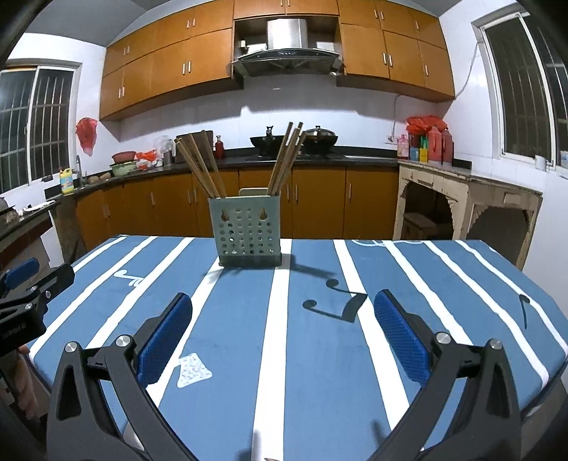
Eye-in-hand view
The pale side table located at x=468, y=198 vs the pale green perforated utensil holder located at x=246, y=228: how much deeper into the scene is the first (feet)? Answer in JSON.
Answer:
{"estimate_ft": 0.9}
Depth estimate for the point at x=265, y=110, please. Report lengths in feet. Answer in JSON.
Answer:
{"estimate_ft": 6.1}
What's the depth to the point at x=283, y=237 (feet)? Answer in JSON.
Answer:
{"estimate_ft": 5.6}
